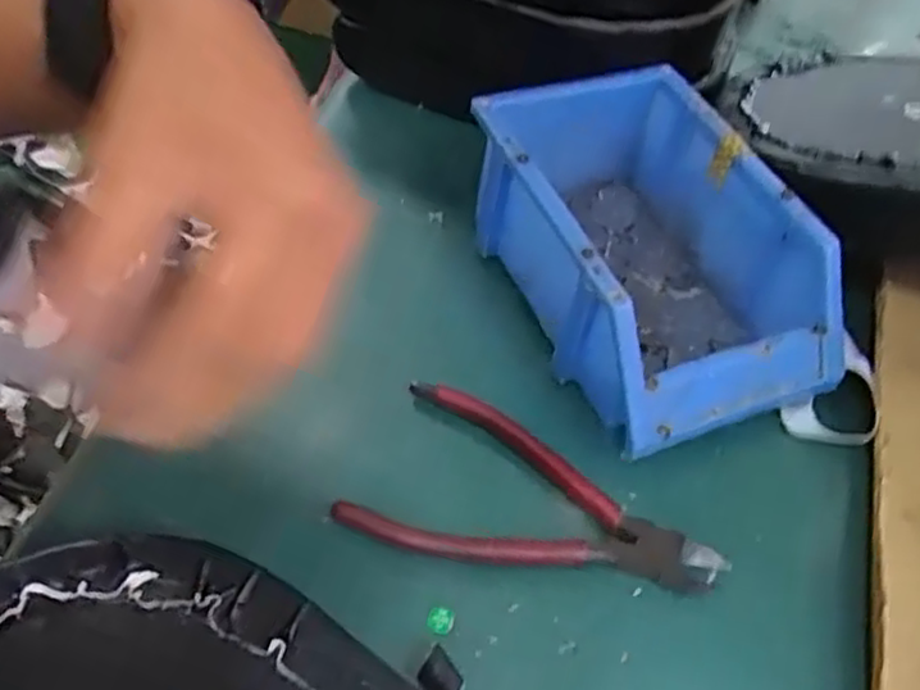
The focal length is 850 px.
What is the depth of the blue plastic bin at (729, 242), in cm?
40.7
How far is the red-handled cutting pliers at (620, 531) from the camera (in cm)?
35.2
